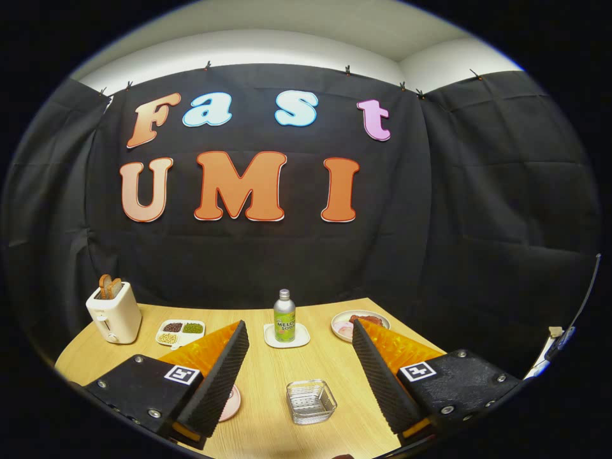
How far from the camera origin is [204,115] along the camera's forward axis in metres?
0.693

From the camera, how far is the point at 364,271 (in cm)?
89.1

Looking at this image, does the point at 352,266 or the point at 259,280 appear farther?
the point at 352,266

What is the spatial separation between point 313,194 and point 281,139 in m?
0.290

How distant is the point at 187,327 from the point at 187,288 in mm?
278

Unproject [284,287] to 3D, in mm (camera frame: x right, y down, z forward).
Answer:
(-87, 270, 819)

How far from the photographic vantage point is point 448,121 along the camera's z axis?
0.744 m

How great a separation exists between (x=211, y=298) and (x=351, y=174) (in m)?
0.831

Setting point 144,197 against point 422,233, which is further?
point 422,233

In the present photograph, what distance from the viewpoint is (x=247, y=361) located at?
1.357 feet

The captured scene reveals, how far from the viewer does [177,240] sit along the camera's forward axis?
721 millimetres

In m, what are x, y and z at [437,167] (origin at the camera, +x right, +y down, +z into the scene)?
(0.662, -0.365, 0.857)

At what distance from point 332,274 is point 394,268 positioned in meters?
0.310

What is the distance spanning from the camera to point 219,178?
733 millimetres

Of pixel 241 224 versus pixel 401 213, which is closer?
pixel 241 224

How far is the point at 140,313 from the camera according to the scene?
495 mm

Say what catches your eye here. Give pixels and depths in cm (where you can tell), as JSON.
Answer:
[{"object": "cream toaster", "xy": [114, 312]}, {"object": "small white coaster", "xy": [301, 339], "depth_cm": 52.6}, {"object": "white divided dish", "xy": [180, 332], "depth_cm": 47.2}]

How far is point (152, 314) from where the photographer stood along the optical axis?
1.802 ft
